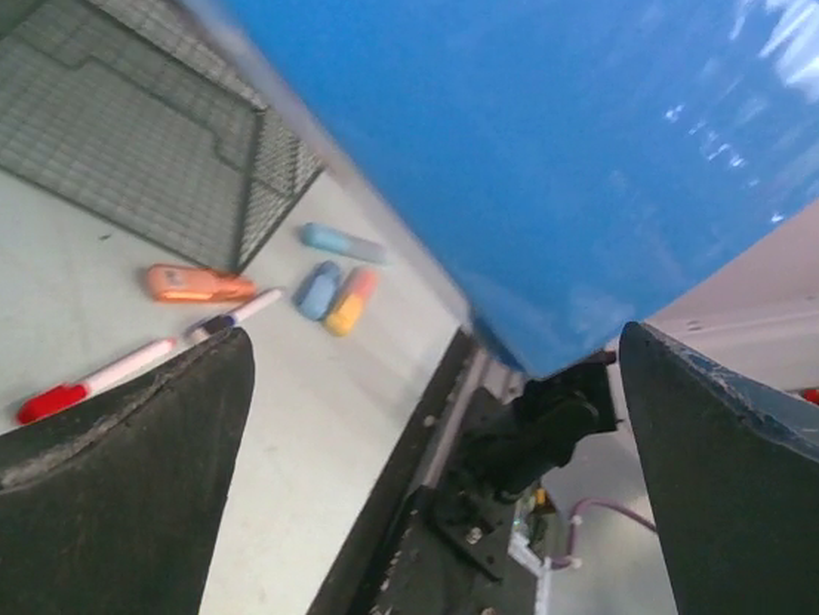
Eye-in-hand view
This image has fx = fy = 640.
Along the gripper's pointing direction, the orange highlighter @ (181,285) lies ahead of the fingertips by 18 cm.
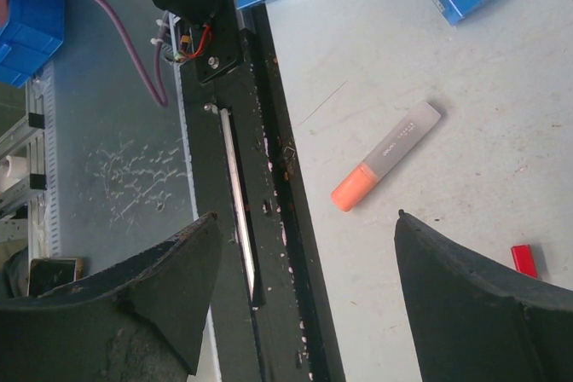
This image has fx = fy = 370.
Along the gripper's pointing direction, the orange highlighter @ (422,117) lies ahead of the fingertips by 15 cm.
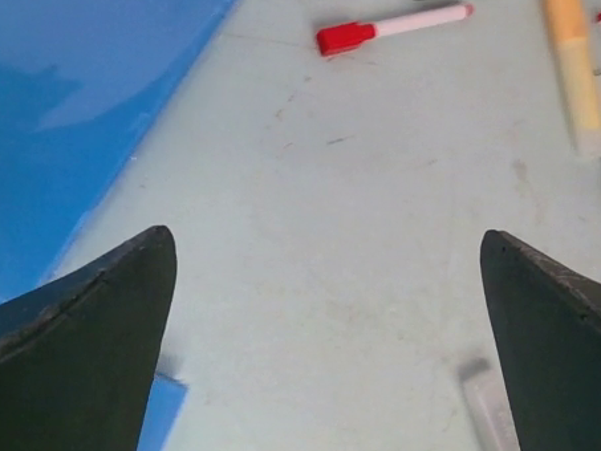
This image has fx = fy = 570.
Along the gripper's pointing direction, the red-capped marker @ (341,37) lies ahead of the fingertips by 18 cm.
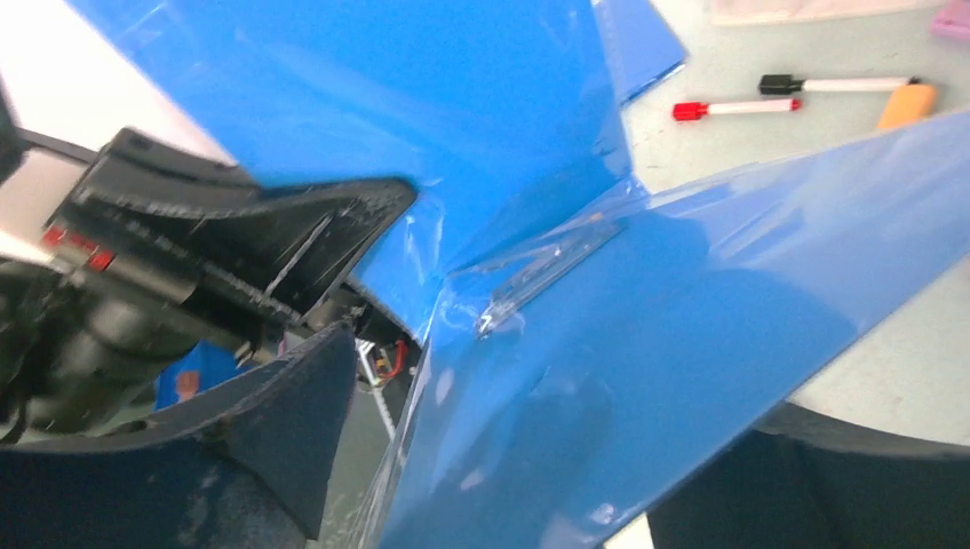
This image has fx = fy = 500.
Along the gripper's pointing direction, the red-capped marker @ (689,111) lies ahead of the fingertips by 32 cm.
